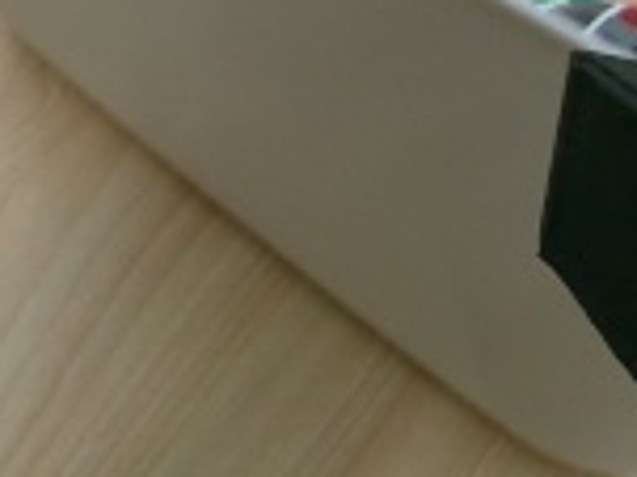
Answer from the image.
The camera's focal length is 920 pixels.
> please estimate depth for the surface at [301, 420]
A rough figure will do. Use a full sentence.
The distance from the camera to the surface at [301, 420] is 25 centimetres.
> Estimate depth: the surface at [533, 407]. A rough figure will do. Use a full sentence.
Relative to the camera, the surface at [533, 407] sits at a depth of 23 centimetres.
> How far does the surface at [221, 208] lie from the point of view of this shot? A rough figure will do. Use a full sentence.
The surface at [221, 208] has a depth from the camera of 27 centimetres.
